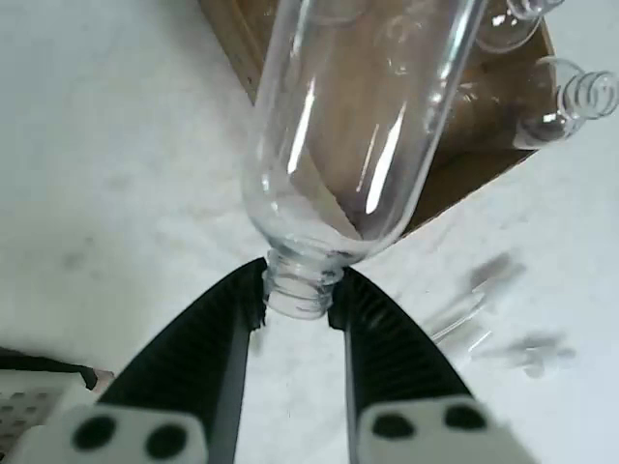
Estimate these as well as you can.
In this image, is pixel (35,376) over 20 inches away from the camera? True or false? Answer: false
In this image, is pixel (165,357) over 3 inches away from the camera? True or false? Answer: true
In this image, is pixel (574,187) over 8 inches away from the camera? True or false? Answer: true
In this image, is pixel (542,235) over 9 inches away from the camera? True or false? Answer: true
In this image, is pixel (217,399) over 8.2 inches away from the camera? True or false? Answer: false
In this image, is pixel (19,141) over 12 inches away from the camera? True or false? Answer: false
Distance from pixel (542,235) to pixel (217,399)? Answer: 13.2 inches
